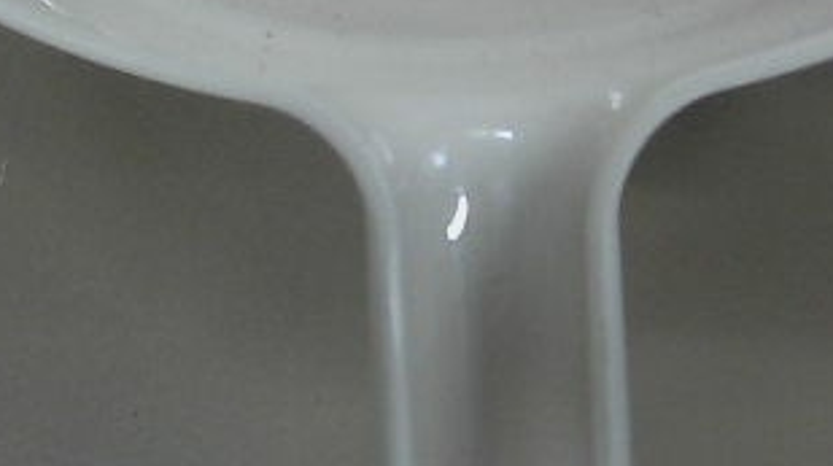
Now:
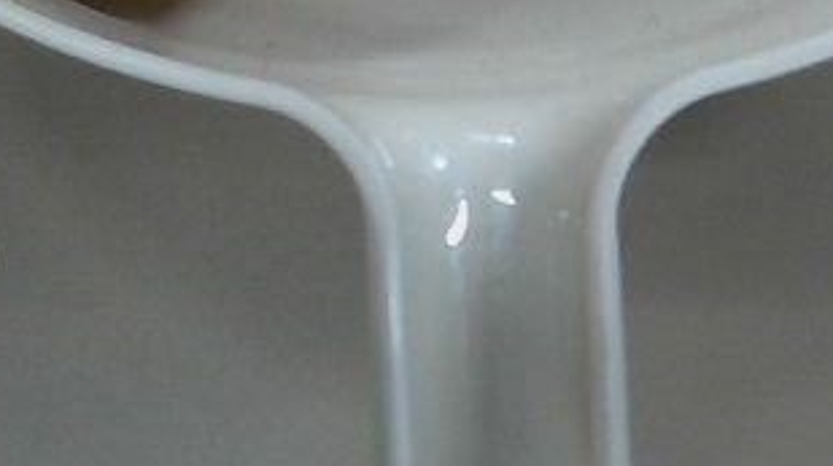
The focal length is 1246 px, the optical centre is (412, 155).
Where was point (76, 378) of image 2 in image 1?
[85, 299]
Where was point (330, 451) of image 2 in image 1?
[342, 382]
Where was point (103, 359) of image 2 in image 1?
[113, 281]
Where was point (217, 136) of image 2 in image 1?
hidden
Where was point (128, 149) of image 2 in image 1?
hidden
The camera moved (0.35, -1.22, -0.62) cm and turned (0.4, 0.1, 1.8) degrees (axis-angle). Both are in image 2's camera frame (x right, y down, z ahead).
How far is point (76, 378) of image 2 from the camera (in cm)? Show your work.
Match in image 1: (85, 299)
Lens distortion: small
Corrected for the turn = (85, 299) rotated by (-0.4, -0.1, -1.8) degrees = (87, 318)
Parallax in y = 318 - 378 = -60 px
Pixels from centre = 318 - 155 = 163 px
Depth = (focal length * move down - pixels from centre * move ahead) / parallax = (1246 * (-1.22) - 163 * (-0.62)) / (-60) = (-1520.12 - (-101.06)) / (-60) = -1419.06 / (-60) = 23.7 cm
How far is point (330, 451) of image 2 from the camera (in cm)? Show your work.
Match in image 1: (342, 382)
Lens distortion: small
Corrected for the turn = (342, 382) rotated by (-0.4, -0.1, -1.8) degrees = (347, 393)
Parallax in y = 393 - 451 = -58 px
Pixels from centre = 393 - 155 = 238 px
Depth = (focal length * move down - pixels from centre * move ahead) / parallax = (1246 * (-1.22) - 238 * (-0.62)) / (-58) = (-1520.12 - (-147.56)) / (-58) = -1372.56 / (-58) = 23.7 cm
